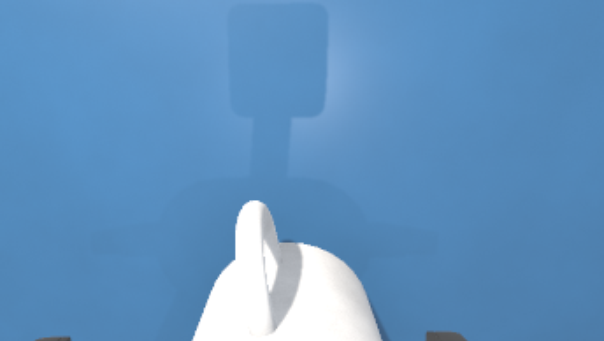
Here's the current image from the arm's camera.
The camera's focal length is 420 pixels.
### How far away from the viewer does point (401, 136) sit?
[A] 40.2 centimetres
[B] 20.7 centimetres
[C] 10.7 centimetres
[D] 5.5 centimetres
[B]

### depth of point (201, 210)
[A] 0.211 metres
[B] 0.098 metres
[A]

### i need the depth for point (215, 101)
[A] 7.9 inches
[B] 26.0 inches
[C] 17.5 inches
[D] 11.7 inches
[A]

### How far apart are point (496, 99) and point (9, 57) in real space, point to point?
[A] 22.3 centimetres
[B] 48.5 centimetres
[A]

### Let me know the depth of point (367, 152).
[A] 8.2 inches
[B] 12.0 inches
[A]

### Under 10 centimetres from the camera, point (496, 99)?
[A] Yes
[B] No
[B]

